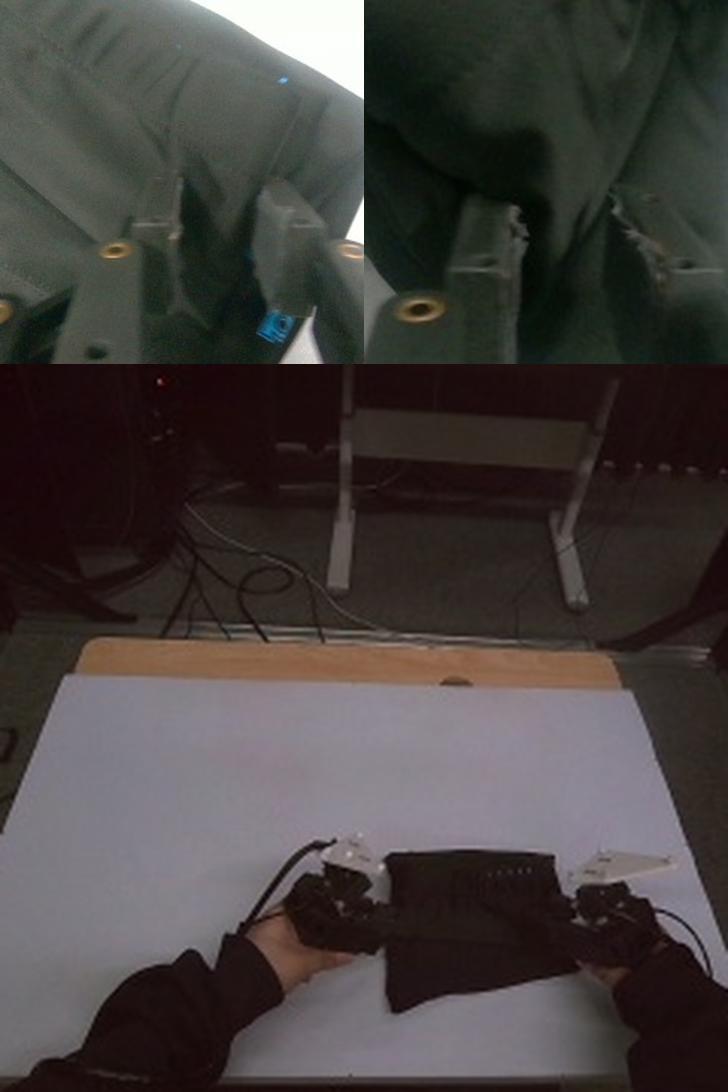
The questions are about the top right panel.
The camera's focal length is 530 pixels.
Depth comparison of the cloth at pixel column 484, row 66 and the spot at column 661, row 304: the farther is the cloth at pixel column 484, row 66.
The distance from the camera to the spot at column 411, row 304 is 7.1 cm.
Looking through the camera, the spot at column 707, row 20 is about 22.2 cm away.
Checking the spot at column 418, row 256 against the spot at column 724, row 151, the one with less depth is the spot at column 418, row 256.
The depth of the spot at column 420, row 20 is 9.7 cm.
